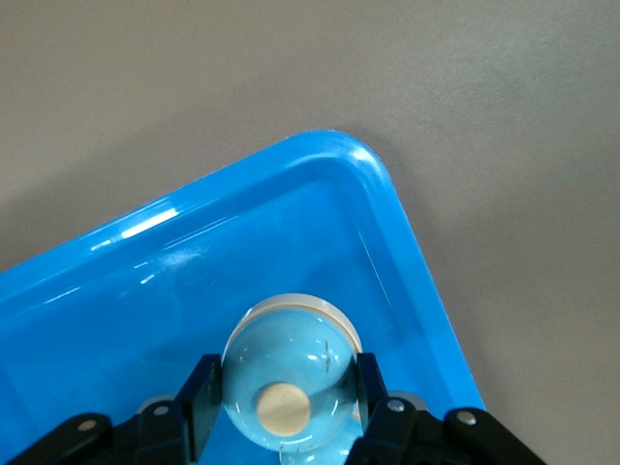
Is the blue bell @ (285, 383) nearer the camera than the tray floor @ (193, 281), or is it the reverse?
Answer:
blue bell
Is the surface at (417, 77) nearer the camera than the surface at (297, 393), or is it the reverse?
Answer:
surface at (297, 393)
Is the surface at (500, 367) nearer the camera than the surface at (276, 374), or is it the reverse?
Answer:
surface at (276, 374)
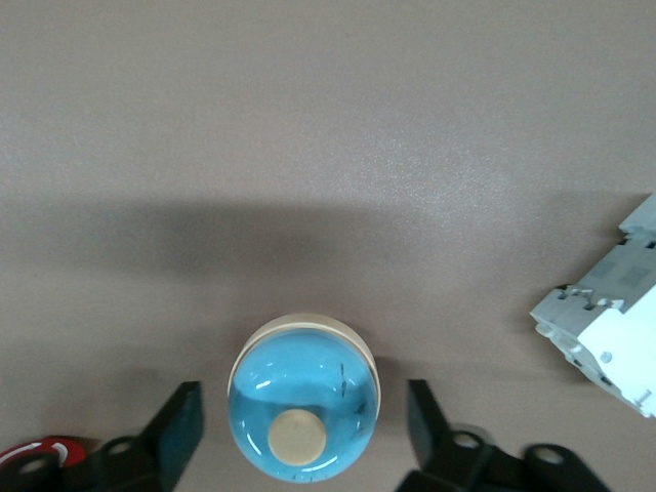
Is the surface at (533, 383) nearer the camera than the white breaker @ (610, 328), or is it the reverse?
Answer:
white breaker @ (610, 328)
